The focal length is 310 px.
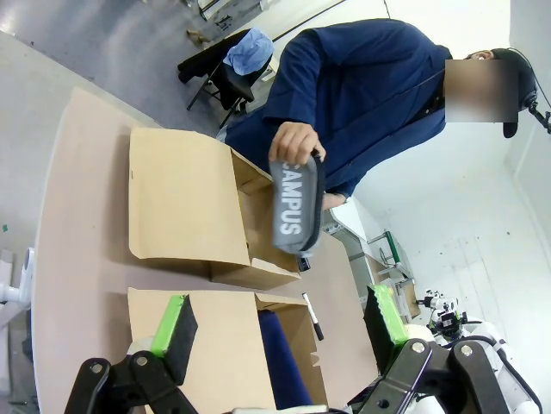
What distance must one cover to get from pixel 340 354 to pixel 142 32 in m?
2.39

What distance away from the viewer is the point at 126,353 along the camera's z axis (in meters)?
0.32

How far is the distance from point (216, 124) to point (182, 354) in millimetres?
2415

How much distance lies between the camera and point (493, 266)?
275.3cm

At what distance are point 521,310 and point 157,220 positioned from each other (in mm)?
3516

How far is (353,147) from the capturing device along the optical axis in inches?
31.07

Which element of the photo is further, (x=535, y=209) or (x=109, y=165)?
(x=535, y=209)

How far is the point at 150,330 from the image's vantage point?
1.055 feet

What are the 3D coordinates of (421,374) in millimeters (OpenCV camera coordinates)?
(46, 51, 81)

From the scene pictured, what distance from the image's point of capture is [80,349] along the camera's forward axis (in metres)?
0.27

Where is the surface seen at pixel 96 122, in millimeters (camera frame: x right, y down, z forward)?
(-276, -138, 414)

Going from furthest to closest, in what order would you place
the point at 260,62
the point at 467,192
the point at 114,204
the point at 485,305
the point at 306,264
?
the point at 467,192
the point at 485,305
the point at 260,62
the point at 306,264
the point at 114,204

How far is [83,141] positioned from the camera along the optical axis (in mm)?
381

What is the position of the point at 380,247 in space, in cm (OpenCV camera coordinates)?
(85.9, 29.8, 246.2)

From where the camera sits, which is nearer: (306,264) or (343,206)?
(306,264)

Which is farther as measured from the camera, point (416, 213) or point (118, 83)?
point (416, 213)

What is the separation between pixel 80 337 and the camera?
0.914 ft

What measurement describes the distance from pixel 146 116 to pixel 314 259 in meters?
1.32

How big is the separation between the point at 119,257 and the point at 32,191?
2.926 feet

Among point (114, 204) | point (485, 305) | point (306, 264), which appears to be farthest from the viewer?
point (485, 305)

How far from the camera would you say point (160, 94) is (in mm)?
1879

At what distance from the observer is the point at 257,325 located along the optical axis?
0.44 metres

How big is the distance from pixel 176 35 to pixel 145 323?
8.933 feet
